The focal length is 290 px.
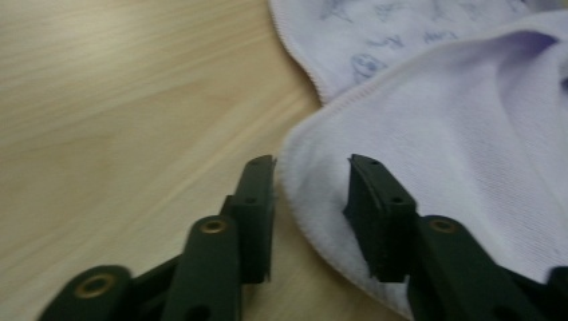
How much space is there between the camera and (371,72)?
0.545 ft

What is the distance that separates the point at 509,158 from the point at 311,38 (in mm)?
123

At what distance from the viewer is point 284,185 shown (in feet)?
0.33

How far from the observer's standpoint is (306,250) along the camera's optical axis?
0.10 m

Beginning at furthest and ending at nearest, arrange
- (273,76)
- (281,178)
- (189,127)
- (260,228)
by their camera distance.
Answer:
(273,76)
(189,127)
(281,178)
(260,228)

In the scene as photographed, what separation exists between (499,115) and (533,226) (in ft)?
0.23

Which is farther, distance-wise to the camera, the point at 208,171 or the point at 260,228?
the point at 208,171

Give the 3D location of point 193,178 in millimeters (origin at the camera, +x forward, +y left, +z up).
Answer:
(114, 36, -7)

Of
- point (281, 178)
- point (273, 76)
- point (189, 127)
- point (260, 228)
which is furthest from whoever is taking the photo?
point (273, 76)

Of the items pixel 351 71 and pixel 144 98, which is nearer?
pixel 144 98

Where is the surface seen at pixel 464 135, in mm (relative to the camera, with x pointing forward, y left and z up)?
(151, -94, 13)

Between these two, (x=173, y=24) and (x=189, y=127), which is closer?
(x=189, y=127)

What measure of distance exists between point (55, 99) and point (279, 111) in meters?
0.09

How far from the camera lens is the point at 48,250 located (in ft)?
0.29

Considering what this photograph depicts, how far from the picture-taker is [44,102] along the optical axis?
114mm

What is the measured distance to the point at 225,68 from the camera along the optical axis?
0.488 feet

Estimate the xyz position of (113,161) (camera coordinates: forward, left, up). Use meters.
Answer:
(0.109, 0.065, 0.000)

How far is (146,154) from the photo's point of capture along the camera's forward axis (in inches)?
4.49

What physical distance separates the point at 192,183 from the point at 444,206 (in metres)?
0.10

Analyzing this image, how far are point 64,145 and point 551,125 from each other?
9.86 inches

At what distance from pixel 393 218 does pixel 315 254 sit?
3.5 centimetres

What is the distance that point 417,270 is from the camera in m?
0.07

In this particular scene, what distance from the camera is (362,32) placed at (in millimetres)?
184
